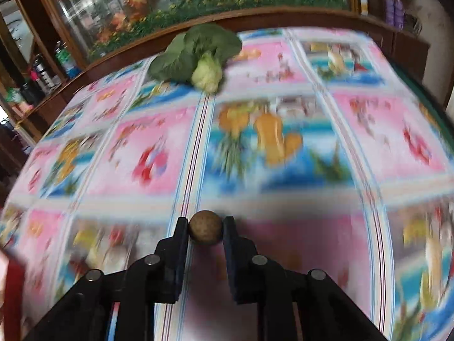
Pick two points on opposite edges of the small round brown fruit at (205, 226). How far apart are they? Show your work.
Physical size ≈ 2.0 cm
Endpoints: (205, 210), (205, 244)
Apparent size = 244 − 210 = 34 px
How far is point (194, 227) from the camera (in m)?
0.108
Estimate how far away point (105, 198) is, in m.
0.175
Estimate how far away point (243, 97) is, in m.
0.206
